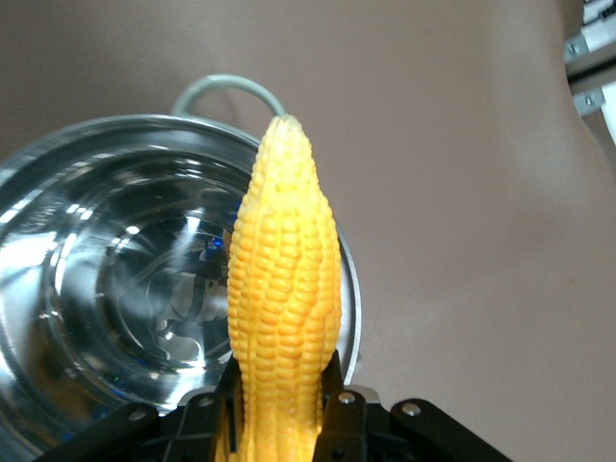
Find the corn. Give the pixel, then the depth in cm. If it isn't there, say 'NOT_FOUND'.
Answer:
<285, 308>, 13 centimeters
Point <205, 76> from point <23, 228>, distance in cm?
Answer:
20
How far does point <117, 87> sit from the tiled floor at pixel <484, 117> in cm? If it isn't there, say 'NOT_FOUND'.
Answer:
NOT_FOUND
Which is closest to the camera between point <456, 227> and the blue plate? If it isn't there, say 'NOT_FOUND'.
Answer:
NOT_FOUND
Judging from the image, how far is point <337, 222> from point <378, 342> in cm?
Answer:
13
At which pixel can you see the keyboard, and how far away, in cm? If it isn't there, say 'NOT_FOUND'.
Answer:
NOT_FOUND
